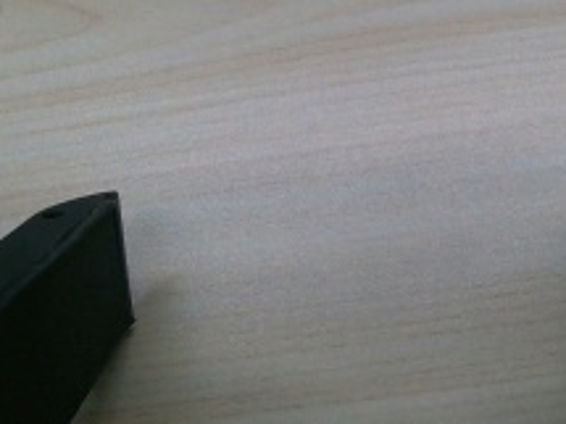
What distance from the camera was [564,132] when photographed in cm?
10.9

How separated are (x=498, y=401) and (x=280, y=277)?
0.042m

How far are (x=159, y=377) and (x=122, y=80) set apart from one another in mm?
63

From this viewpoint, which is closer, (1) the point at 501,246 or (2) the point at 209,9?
(1) the point at 501,246

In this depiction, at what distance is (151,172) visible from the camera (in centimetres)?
11.4

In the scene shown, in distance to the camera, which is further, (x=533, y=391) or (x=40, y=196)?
(x=40, y=196)

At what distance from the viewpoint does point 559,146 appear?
0.356 ft

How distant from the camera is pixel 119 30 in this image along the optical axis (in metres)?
0.130

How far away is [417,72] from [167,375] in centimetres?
7.7

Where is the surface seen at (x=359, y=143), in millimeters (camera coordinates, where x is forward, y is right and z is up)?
(113, 15, 14)

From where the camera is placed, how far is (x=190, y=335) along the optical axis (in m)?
0.100

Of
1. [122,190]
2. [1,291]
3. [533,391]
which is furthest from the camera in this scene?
[122,190]

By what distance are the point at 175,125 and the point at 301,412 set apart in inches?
2.40

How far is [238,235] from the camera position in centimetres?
10.7

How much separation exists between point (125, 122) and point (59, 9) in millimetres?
37

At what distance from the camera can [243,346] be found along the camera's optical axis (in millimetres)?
98

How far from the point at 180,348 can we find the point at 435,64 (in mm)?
77

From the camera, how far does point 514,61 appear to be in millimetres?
118

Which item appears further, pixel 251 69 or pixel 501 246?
pixel 251 69

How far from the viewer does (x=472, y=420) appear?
3.54 inches

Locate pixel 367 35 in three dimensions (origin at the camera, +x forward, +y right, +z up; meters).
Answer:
(0.124, 0.019, 0.039)

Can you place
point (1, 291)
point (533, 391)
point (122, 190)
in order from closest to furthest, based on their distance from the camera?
1. point (1, 291)
2. point (533, 391)
3. point (122, 190)

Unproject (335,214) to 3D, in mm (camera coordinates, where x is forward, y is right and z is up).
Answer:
(107, 10, 0)
